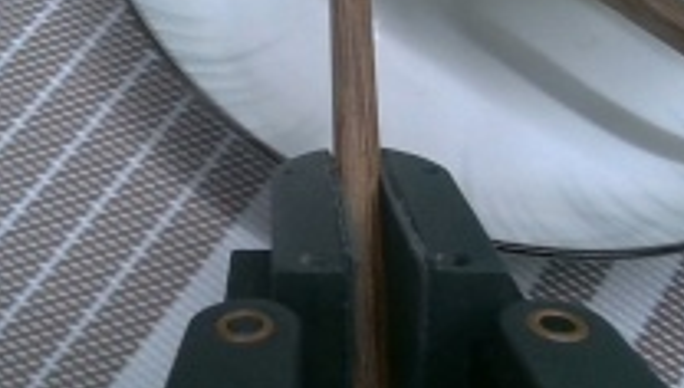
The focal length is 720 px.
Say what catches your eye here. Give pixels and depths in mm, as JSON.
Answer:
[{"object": "plate", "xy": [254, 24], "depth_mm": 146}]

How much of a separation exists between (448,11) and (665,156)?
53mm

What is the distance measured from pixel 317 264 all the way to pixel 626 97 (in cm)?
10.1

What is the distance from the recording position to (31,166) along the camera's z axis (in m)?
0.146

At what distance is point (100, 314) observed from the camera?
0.459ft

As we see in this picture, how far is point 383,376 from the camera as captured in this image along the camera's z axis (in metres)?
0.085

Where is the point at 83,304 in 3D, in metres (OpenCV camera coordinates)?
(-0.052, 0.022, 0.140)

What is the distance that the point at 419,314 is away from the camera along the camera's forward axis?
0.253 ft

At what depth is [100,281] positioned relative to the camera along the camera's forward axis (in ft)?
0.464

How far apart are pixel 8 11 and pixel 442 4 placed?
0.096m

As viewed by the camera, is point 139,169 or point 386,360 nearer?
point 386,360

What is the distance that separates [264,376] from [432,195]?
0.036 meters

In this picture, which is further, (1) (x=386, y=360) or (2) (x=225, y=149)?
(2) (x=225, y=149)

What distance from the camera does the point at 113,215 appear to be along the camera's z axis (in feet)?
0.475

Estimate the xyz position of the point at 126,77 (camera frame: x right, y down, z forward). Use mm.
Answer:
(-47, -25, 152)

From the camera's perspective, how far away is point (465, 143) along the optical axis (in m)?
0.146

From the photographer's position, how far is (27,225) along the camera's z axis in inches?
5.61
